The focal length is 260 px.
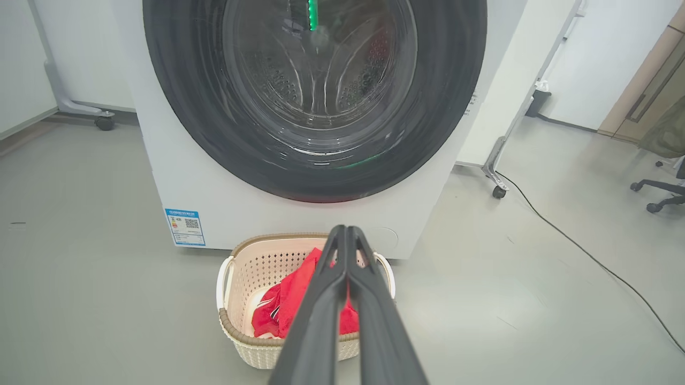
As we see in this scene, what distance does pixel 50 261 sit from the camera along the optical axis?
1.684 ft

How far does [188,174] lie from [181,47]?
0.220 meters

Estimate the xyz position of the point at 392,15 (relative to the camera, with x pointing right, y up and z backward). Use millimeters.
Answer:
(73, 252, -378)

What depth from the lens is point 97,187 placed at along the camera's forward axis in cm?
71.6

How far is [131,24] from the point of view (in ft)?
1.153

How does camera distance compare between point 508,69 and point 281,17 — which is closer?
point 281,17

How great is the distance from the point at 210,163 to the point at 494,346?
67.9cm

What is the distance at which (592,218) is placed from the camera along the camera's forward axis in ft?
3.790

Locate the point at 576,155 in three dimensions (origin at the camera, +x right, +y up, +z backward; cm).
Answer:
(183.6, 26.0, -201.2)

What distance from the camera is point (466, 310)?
615 millimetres

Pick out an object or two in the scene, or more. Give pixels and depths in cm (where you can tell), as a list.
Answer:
- basket (243, 267): 48.1 cm
- washing machine (251, 208): 53.5 cm
- red clothes (291, 305)

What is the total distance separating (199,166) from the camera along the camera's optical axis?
0.472 meters

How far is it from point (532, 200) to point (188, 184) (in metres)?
1.353

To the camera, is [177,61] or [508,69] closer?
[177,61]

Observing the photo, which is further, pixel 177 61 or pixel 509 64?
pixel 509 64

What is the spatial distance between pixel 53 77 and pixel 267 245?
3.531ft

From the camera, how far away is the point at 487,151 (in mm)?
1190

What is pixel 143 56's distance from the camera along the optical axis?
0.372 meters
